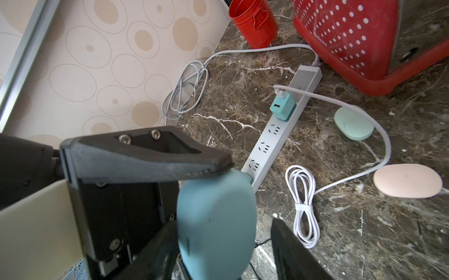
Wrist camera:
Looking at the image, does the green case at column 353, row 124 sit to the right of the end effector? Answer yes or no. Yes
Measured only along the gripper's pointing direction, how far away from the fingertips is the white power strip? 23.7 centimeters in the pointing direction.
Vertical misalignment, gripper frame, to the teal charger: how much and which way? About 0.9 centimeters up.
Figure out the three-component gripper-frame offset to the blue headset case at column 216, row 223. The blue headset case at column 216, row 223 is 0.4 centimeters to the left, 2.1 centimeters up and 1.3 centimeters back.
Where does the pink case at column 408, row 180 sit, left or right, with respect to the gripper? Right, judging by the image.
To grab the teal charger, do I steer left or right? Right, as far as I can tell.
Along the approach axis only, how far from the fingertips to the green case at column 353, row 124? 17.8 centimeters.
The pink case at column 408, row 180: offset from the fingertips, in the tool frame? Measured from the fingertips in gripper coordinates, the pink case at column 408, row 180 lies 23.7 centimeters to the right, 4.7 centimeters down and 9.8 centimeters forward.
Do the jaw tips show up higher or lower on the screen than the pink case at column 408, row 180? In the picture, the jaw tips appear lower than the pink case at column 408, row 180.
